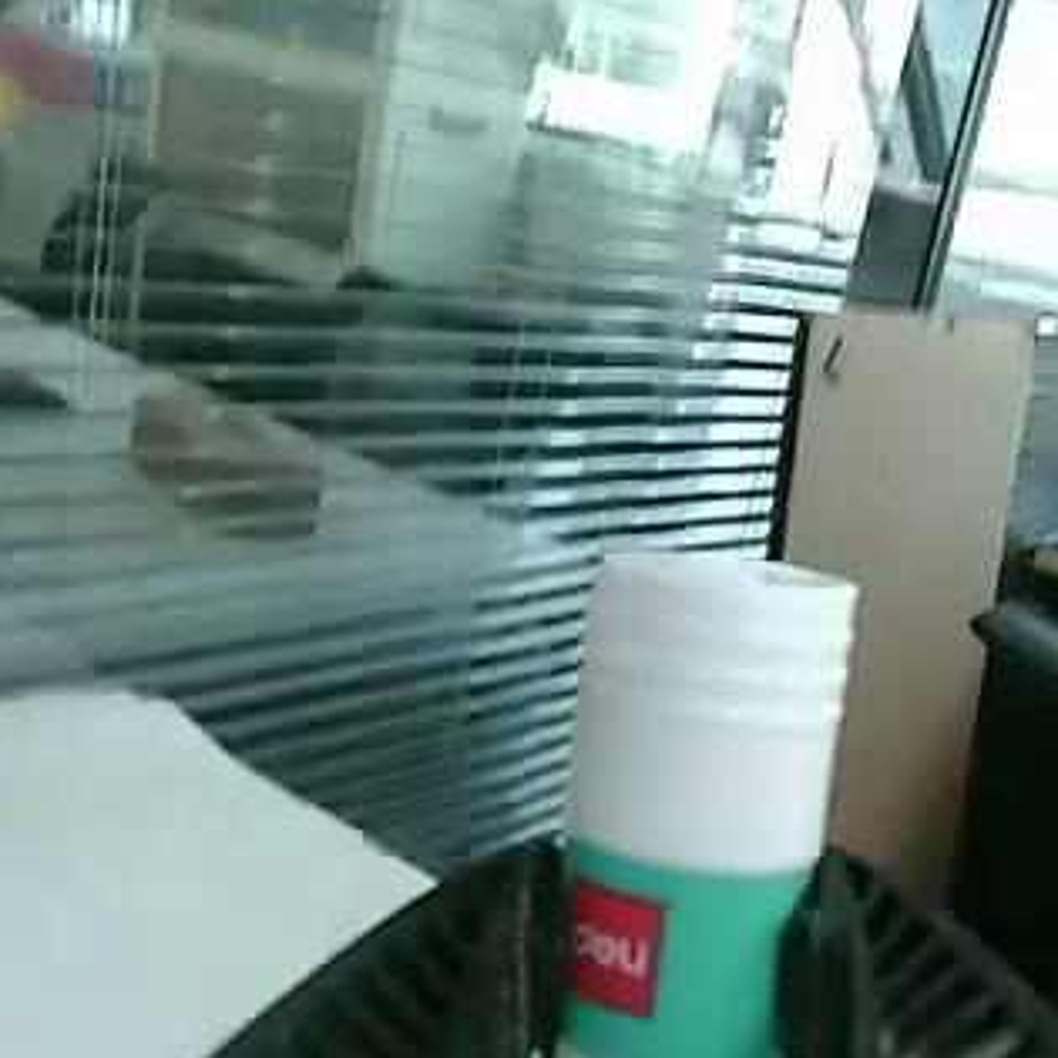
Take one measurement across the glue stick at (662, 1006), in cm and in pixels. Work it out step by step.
True size: about 1.8 cm
Edges: (565, 995), (775, 1020)
Apparent size = sqrt((775 - 565)^2 + (1020 - 995)^2) = 211 px
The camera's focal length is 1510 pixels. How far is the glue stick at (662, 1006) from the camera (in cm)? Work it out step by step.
Depth = focal length * true size / apparent size = 1510 * 1.8 / 211 = 12.9 cm
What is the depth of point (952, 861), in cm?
151.0
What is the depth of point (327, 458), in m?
0.900
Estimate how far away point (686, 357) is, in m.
1.125
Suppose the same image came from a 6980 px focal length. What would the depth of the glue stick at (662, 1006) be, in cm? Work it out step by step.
Depth = focal length * true size / apparent size = 6980 * 1.8 / 211 = 59.5 cm
